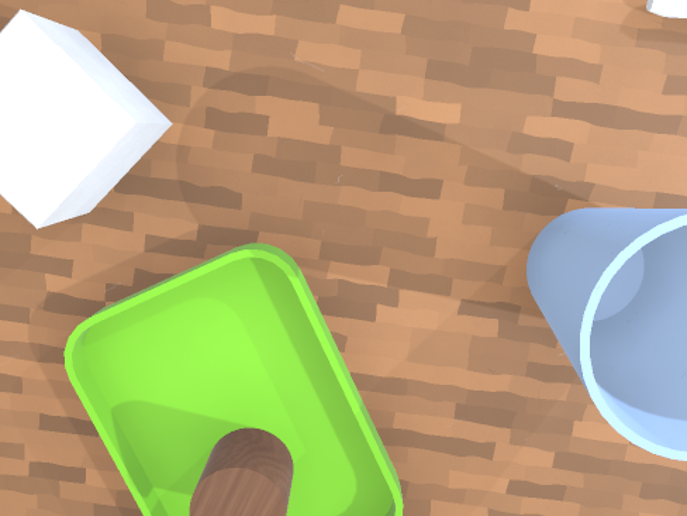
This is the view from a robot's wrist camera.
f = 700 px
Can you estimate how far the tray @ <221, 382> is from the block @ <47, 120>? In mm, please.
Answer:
139 mm
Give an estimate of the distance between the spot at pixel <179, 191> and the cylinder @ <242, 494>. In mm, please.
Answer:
133 mm
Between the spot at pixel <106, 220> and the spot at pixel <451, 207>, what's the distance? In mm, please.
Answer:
155 mm
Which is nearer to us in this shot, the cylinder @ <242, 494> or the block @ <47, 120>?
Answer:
the block
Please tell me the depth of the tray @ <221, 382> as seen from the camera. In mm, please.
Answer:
326 mm
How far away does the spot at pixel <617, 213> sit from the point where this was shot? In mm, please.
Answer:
253 mm
